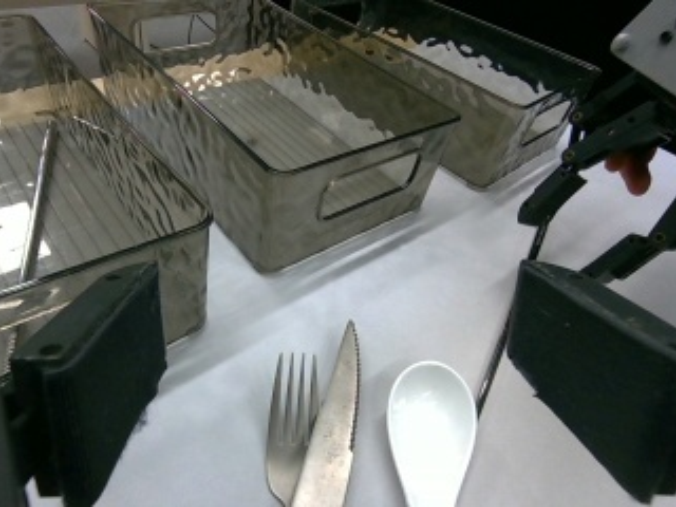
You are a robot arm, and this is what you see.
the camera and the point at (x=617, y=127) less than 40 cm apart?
yes
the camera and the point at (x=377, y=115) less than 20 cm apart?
no
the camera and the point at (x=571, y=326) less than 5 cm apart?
no
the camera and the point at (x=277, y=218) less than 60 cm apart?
yes
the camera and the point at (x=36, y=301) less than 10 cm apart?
no
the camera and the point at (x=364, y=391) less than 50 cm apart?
yes
